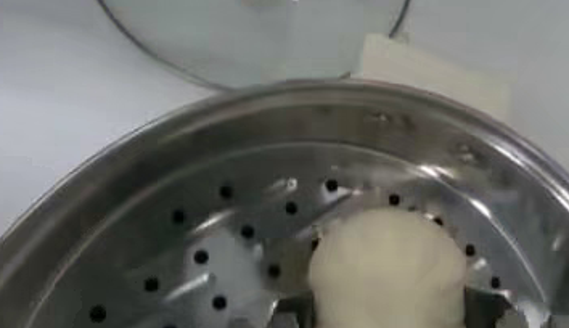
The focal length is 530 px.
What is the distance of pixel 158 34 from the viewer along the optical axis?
439 mm

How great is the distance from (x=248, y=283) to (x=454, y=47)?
0.318 m

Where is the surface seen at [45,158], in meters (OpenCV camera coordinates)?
(-0.168, -0.003, 0.408)

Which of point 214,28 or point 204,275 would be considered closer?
point 204,275

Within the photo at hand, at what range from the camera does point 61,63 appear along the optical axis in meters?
0.426

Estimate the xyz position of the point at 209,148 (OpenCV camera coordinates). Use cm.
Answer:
(-3.4, -0.7, 25.6)

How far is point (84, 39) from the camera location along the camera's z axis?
17.01 inches

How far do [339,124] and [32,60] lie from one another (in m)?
0.272

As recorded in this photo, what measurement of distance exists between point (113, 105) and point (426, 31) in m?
0.275

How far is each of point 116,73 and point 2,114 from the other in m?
0.082

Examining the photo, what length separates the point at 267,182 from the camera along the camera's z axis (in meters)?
0.268

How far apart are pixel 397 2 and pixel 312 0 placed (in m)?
0.080

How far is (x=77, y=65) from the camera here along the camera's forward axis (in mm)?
426

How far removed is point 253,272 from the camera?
10.84 inches

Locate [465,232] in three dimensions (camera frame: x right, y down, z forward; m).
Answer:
(0.094, 0.036, 0.264)

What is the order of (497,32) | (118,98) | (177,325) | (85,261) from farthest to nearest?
1. (497,32)
2. (118,98)
3. (177,325)
4. (85,261)

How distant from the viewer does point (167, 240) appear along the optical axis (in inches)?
10.11

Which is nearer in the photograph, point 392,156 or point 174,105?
point 392,156

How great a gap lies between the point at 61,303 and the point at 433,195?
17.8cm

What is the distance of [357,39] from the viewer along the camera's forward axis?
18.29 inches

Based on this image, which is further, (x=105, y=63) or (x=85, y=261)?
(x=105, y=63)

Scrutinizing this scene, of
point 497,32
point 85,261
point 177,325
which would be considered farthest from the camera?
point 497,32

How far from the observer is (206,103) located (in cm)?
24.8
